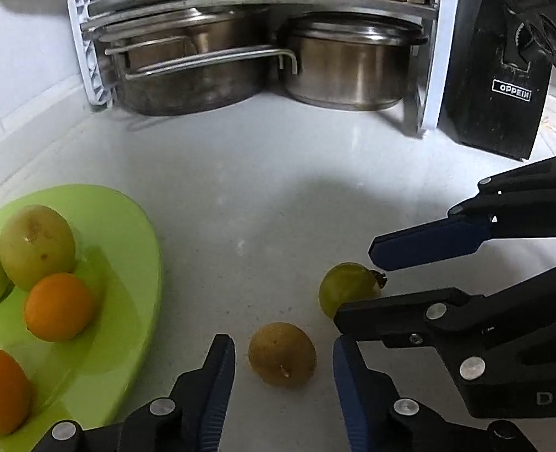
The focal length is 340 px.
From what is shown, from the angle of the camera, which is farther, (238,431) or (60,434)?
(238,431)

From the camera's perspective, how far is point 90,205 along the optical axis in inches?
7.97

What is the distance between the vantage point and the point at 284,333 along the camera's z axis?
12.5 cm

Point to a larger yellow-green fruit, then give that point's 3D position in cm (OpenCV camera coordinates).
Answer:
[37, 246], at (-12.3, 0.8, 14.1)

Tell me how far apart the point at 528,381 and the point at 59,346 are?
18.8 centimetres

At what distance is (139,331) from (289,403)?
0.232 feet

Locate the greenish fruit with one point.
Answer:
[349,290]

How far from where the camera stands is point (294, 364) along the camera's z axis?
0.119m

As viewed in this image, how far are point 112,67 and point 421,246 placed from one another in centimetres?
40.0

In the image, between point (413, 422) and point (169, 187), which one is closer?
point (413, 422)

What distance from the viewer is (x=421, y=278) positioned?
17.1 centimetres

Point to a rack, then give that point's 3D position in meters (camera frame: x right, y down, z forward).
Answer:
(88, 44), at (-0.224, -0.222, 0.316)

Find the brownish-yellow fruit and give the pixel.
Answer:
[281,354]

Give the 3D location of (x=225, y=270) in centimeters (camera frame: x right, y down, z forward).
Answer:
(-2.8, 2.4, 18.0)

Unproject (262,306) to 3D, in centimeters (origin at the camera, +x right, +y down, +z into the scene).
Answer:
(-0.7, 3.9, 16.2)

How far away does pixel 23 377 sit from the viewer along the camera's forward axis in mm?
108

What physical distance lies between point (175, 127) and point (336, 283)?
0.827ft

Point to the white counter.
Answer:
[277, 170]

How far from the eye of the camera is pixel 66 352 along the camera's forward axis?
0.442 feet

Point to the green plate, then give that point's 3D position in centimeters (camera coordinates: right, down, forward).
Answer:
(121, 324), at (-7.2, 4.4, 13.9)

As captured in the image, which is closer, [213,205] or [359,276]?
[359,276]

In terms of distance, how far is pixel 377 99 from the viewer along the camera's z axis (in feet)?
1.095

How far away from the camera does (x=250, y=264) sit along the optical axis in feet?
0.600
